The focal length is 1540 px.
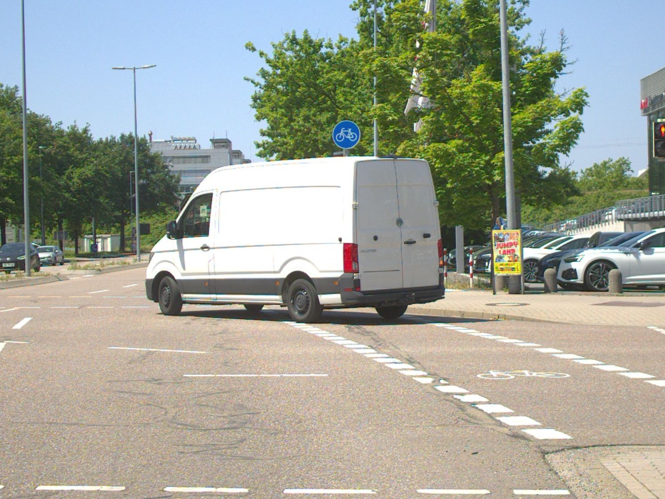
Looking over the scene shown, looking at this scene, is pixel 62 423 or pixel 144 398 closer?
pixel 62 423

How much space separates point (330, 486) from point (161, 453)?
1.71 metres

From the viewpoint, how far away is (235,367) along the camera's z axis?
52.1ft

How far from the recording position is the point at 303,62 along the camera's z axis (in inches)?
2559

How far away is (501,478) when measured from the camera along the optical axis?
358 inches

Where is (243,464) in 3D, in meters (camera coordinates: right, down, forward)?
(-0.55, 1.31, 9.50)

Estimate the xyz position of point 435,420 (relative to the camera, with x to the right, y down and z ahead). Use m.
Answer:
(0.77, 1.28, 11.61)

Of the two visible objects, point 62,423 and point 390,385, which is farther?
point 390,385

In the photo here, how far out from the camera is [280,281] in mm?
24105

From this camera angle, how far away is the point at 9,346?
18809mm

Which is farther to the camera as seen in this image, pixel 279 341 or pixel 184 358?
pixel 279 341

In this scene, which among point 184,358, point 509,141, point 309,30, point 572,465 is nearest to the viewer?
point 572,465

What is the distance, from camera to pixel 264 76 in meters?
67.1

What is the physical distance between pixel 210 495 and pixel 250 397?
4656 millimetres

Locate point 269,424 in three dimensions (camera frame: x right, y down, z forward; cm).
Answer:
(-47, 129, 1149)

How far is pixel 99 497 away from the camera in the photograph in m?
8.42

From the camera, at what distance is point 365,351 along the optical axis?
17710 millimetres

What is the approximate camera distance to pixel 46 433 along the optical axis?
11016 mm

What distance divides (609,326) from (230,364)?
329 inches

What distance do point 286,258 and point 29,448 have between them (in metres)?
13.9

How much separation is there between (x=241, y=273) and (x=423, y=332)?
483 centimetres

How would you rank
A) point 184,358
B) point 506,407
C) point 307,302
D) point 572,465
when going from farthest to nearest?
point 307,302, point 184,358, point 506,407, point 572,465

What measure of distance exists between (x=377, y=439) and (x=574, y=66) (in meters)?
23.7
